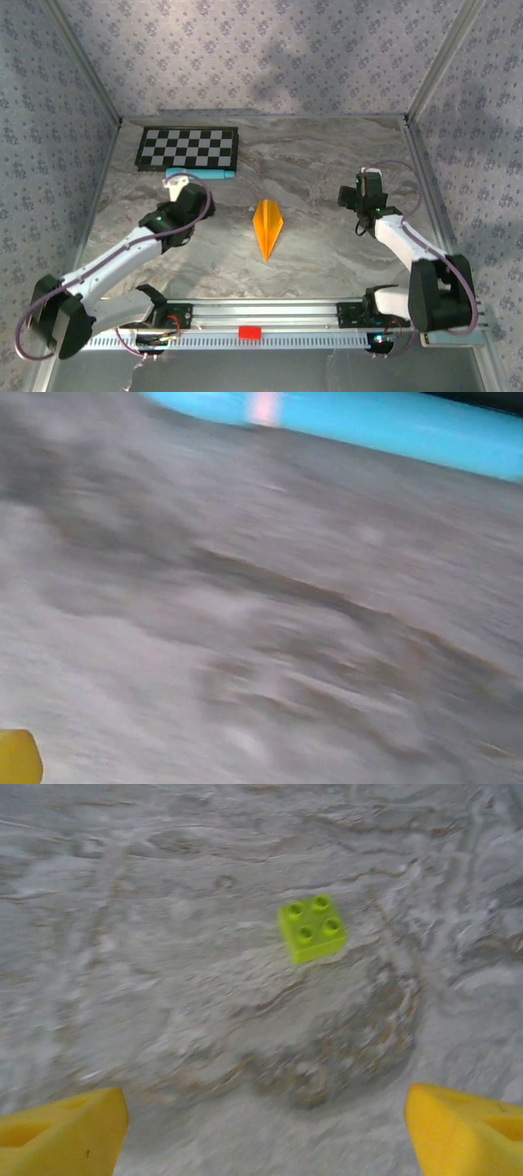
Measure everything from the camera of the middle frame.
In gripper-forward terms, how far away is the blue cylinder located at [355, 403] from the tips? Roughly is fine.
About 8 in
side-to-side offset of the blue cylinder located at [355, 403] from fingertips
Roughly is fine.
1 in right
